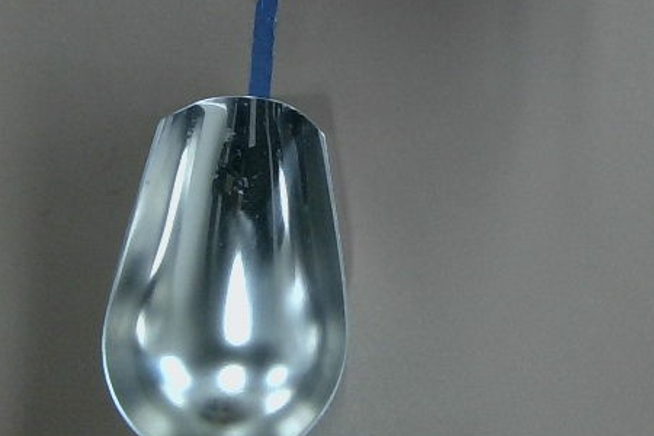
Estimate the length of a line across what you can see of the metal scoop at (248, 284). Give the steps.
Actual size ≈ 9.5 cm
Endpoints: (114, 284), (343, 284)
Size in pixels = 343 − 114 = 229 px
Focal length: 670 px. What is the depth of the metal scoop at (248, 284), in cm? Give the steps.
Depth = focal length × actual size ÷ size in pixels = 670 × 9.5 ÷ 229 = 27.8 cm
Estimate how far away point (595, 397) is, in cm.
31.1
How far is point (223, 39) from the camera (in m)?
0.302
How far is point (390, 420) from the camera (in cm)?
31.0
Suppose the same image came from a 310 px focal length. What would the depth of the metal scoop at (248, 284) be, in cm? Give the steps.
Depth = focal length × actual size ÷ size in pixels = 310 × 9.5 ÷ 229 = 12.9 cm
